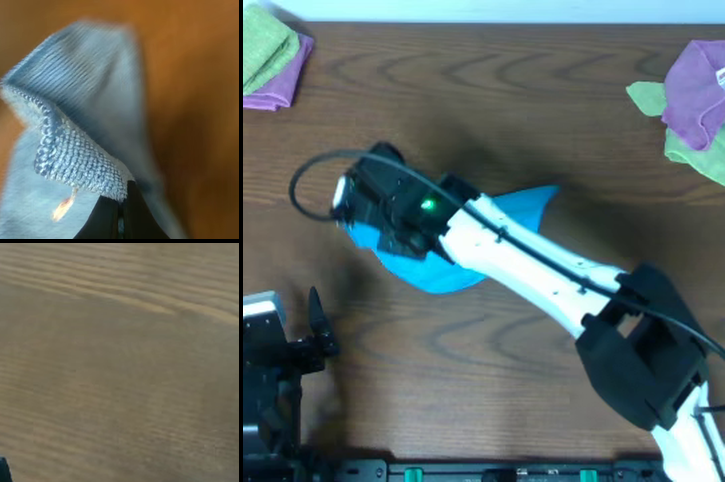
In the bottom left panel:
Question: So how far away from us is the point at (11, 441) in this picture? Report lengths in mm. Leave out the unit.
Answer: 279

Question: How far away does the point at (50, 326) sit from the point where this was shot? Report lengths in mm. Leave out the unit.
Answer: 341

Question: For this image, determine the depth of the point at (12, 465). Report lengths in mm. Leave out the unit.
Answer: 268

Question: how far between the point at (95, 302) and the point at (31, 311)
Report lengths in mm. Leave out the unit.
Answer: 49

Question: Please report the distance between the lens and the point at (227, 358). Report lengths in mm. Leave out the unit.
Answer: 295

